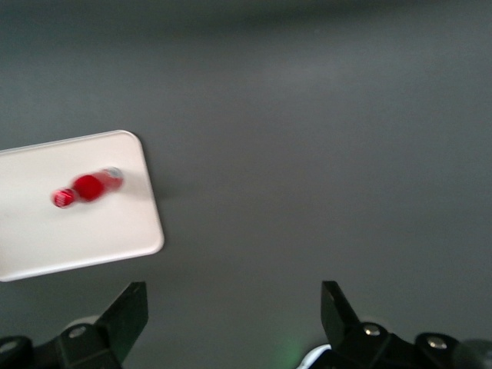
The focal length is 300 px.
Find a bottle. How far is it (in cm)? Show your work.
Pixel: (88, 187)
Edges: (83, 175), (91, 200)
Span in the image = sqrt((91 - 83)**2 + (200 - 175)**2) = 26 px
True span ~ 4.4 cm
Distance from the camera = focal length * true span / span in the image = 300 * 4.4 / 26 = 50.8 cm
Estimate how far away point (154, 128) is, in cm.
60.3
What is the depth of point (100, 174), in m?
0.521
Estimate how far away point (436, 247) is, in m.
0.697
